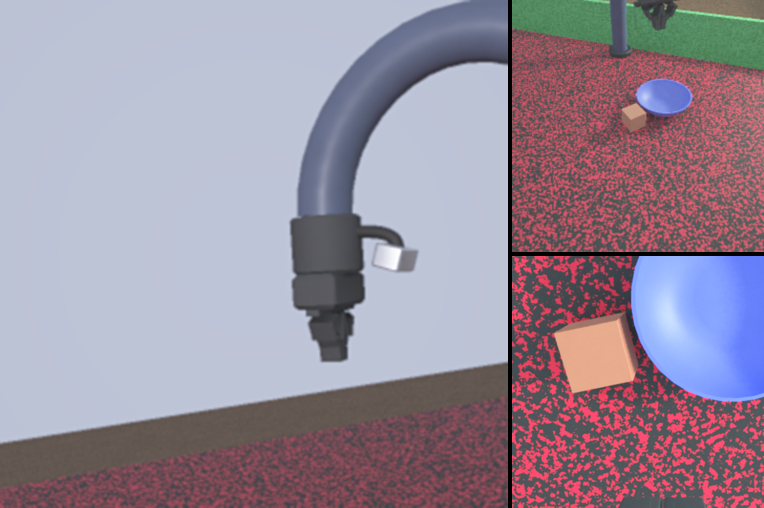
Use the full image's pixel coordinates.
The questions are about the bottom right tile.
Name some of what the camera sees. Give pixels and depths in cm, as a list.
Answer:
- cube (597,352): 31.1 cm
- bowl (736,302): 33.2 cm

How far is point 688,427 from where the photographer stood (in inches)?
14.71

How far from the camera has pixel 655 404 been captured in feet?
1.213

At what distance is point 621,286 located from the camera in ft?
1.121

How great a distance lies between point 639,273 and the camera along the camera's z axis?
0.299 m

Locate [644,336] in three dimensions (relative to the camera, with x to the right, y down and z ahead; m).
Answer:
(0.005, -0.035, 0.313)

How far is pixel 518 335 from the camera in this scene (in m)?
0.363

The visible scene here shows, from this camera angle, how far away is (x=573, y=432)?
38.5cm

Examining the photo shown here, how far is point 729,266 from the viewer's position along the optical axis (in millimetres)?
324

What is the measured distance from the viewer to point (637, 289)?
11.96 inches
